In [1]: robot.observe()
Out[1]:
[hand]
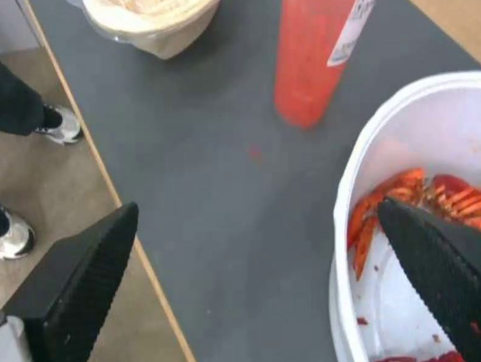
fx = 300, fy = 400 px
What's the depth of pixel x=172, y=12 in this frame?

26.2 cm.

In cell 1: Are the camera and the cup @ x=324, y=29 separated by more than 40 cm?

No.

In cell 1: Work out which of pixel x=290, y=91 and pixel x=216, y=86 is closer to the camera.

Pixel x=290, y=91.

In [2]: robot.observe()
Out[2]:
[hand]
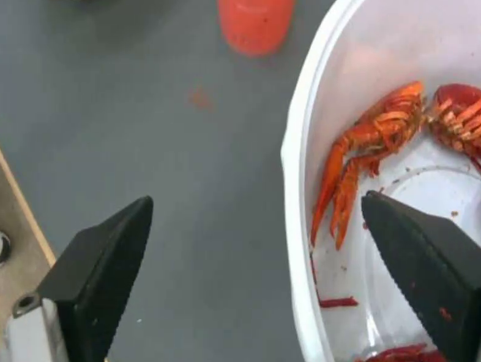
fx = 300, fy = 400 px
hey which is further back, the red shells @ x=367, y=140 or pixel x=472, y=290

The red shells @ x=367, y=140.

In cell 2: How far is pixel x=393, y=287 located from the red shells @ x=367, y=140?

6.8 cm.

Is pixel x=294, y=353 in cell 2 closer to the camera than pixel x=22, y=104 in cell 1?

Yes.

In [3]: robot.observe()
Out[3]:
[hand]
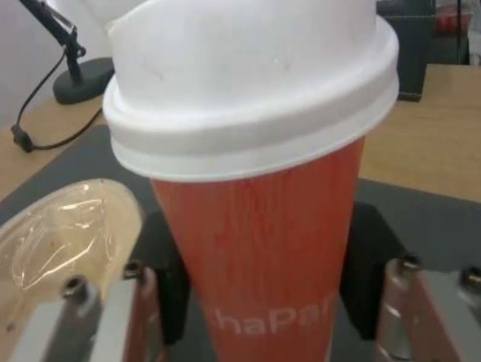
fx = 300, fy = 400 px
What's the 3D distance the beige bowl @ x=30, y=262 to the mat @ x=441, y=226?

36.3 cm.

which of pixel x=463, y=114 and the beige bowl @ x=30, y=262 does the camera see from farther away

Pixel x=463, y=114.

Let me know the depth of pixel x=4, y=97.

89.3 cm.

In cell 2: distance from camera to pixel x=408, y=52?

17.7 cm.

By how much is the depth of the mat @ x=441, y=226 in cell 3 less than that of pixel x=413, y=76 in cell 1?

6.7 cm.

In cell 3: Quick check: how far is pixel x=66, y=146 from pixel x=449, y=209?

52.7 cm.

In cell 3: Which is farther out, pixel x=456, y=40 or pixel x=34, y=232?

Pixel x=456, y=40.

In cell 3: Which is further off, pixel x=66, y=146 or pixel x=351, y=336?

Pixel x=66, y=146.

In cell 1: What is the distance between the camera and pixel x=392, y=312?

24.4 cm.

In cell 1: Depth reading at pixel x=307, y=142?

30.3 cm.

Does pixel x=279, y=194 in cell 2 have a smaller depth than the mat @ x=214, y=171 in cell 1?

Yes.

